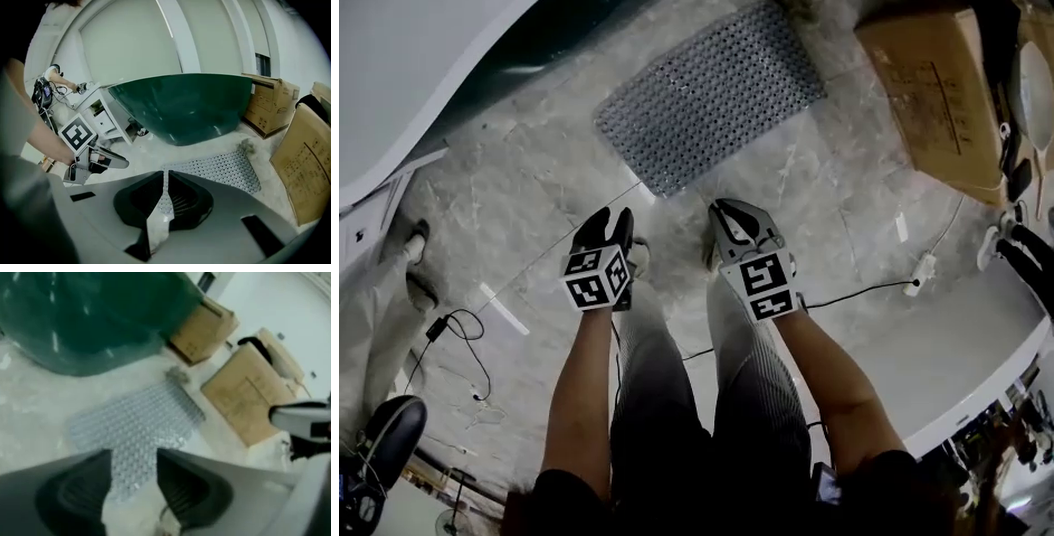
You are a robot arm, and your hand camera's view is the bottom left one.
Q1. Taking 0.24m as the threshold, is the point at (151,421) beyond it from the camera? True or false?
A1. True

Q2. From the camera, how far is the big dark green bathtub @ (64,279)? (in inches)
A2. 4.8in

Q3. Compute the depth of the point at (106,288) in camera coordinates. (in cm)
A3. 20.3cm

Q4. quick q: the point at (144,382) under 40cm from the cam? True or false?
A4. False

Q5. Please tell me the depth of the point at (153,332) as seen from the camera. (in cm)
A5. 56.2cm

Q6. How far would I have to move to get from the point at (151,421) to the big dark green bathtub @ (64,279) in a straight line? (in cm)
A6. 55.6cm

